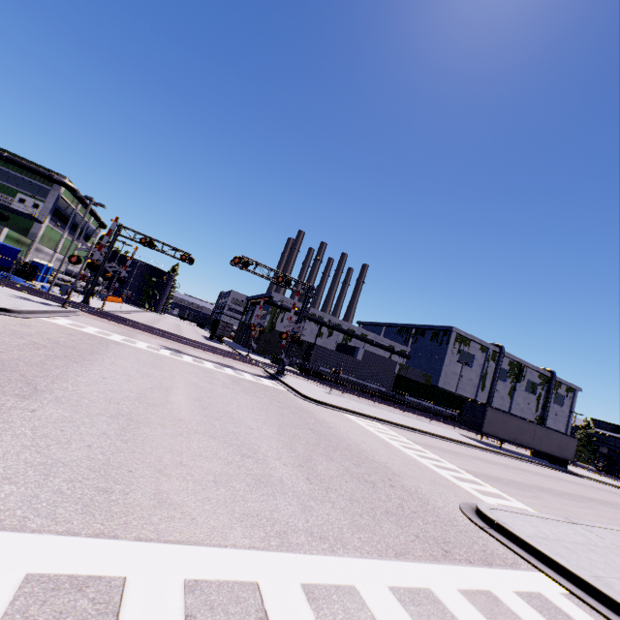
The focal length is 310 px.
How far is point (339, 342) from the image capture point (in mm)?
57375

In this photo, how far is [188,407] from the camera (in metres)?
9.51

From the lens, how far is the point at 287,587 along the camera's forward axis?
368 centimetres

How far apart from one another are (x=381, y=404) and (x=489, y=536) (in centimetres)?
2780

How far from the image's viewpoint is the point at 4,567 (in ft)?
9.11

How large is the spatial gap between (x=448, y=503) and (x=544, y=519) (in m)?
3.64

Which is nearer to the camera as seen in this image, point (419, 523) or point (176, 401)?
point (419, 523)

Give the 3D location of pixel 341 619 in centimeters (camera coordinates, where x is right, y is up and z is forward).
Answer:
(35, -348, 349)

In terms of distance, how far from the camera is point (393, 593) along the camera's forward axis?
4.24 m

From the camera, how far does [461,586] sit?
496cm

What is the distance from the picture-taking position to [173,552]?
11.9 feet

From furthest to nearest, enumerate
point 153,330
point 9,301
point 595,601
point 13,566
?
point 153,330
point 9,301
point 595,601
point 13,566

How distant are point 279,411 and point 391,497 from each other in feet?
21.9

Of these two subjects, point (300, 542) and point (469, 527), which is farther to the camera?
point (469, 527)

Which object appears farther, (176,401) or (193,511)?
(176,401)

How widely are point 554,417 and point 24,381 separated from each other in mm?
87463

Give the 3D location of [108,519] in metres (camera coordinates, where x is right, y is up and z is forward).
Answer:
(-2.45, -2.56, 3.78)

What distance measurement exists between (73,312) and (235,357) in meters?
13.5

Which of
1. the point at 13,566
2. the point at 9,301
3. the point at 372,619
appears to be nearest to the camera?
the point at 13,566

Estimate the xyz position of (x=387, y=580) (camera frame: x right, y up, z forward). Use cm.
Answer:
(111, -389, 446)

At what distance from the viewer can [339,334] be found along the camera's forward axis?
57.4m

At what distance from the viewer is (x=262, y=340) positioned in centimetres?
5166

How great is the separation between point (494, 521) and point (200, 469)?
7513 mm
